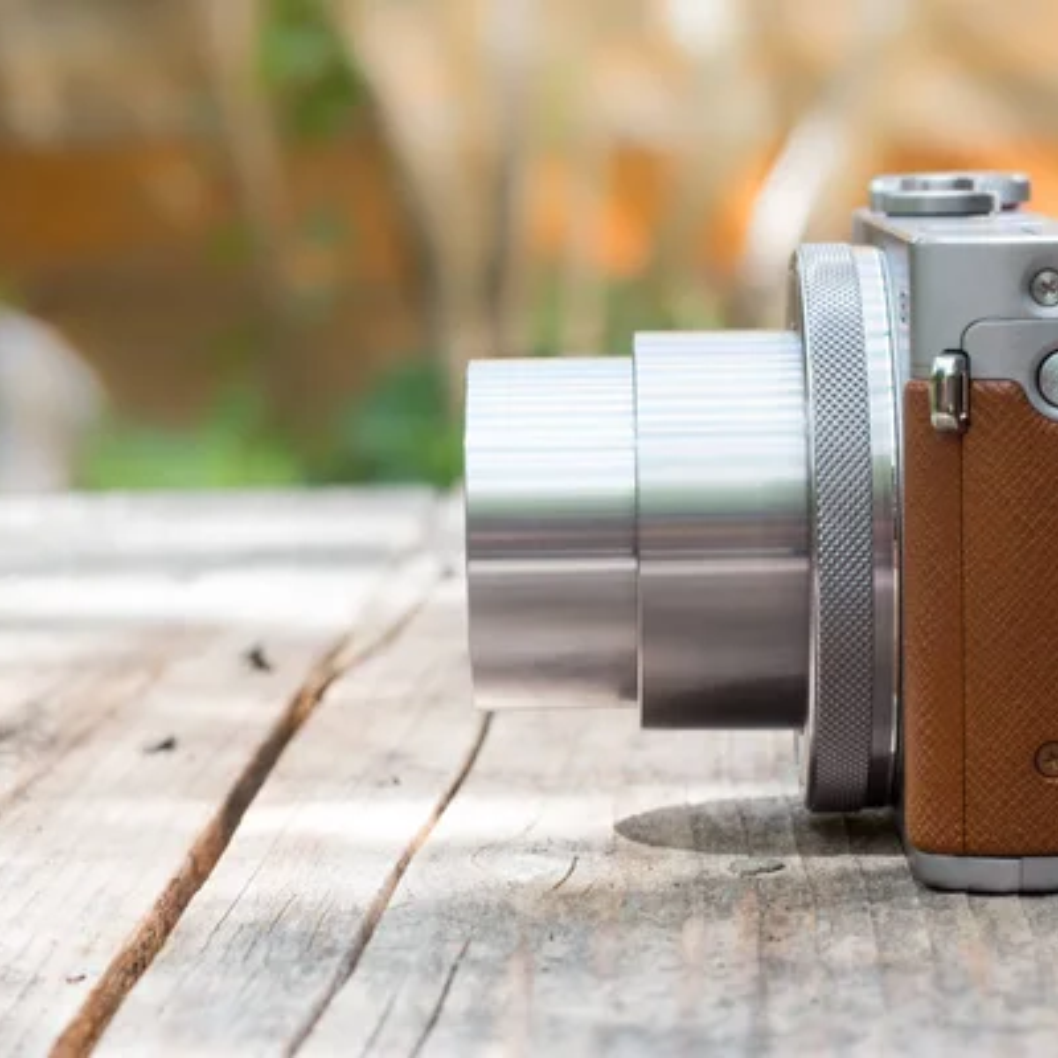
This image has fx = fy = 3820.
depth of the brown leather grip near <1014, 630>
[centimetres] Leave out the unit. 40.4
Can you tell how far the spot at <681, 879> is from the camera, in centimetres? Leave out the unit. 41.7
Give me the range from the camera to the vintage camera near <863, 532>. [centimetres] Leave out the unit. 41.0
Measure how far the brown leather grip near <1014, 630> and the lens front ring near <850, 525> are from each other. [centimetres] Leave out the unit. 2.1
